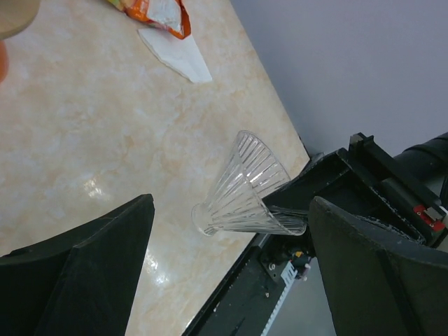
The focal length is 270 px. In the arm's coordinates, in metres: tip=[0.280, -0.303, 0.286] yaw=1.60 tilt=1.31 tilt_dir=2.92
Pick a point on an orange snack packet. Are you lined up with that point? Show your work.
Orange snack packet: pixel (164, 14)
Where the gripper would land, going straight down: (86, 238)
Gap right in the image ≈ 0.048 m
Gap up in the image ≈ 0.365 m
Image right, in the arm's axes = (cos(yaw), sin(yaw)) = (cos(1.60), sin(1.60)) = (-0.029, 1.000)
Image up, in the arm's axes = (-sin(yaw), cos(yaw)) = (-1.000, -0.029)
Move = gap right * image right + gap up * image up = 0.048 * (-0.029, 1.000) + 0.365 * (-1.000, -0.029) = (-0.366, 0.037) m
Target = tip + move = (0.280, -0.303) + (-0.366, 0.037) = (-0.086, -0.266) m
Distance to move = sqrt((-0.366)^2 + 0.037^2) = 0.368 m
Lined up (within 0.02 m)? 0.368 >= 0.02, so no
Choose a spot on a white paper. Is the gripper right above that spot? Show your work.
White paper: pixel (179, 54)
Where the gripper would land, going straight down: (86, 238)
Gap right in the image ≈ 0.099 m
Gap up in the image ≈ 0.333 m
Image right, in the arm's axes = (cos(yaw), sin(yaw)) = (cos(1.60), sin(1.60)) = (-0.029, 1.000)
Image up, in the arm's axes = (-sin(yaw), cos(yaw)) = (-1.000, -0.029)
Move = gap right * image right + gap up * image up = 0.099 * (-0.029, 1.000) + 0.333 * (-1.000, -0.029) = (-0.336, 0.089) m
Target = tip + move = (0.280, -0.303) + (-0.336, 0.089) = (-0.056, -0.214) m
Distance to move = sqrt((-0.336)^2 + 0.089^2) = 0.348 m
Lined up (within 0.02 m)? 0.348 >= 0.02, so no
